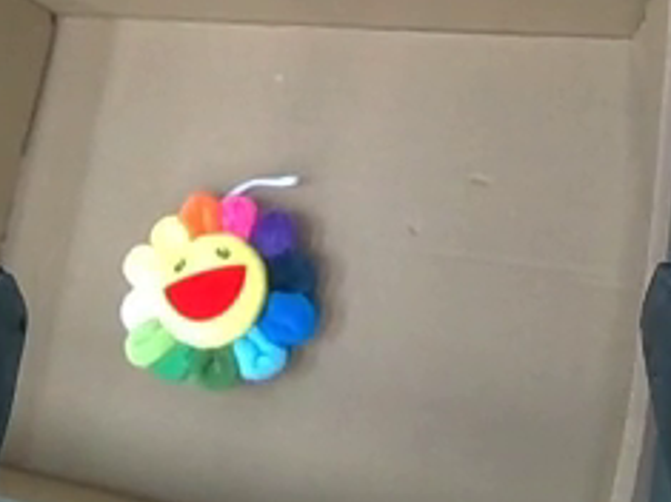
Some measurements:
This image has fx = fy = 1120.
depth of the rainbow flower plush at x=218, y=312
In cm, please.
Estimated at 37.7 cm.
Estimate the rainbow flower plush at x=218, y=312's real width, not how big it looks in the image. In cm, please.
Close to 6.5 cm.
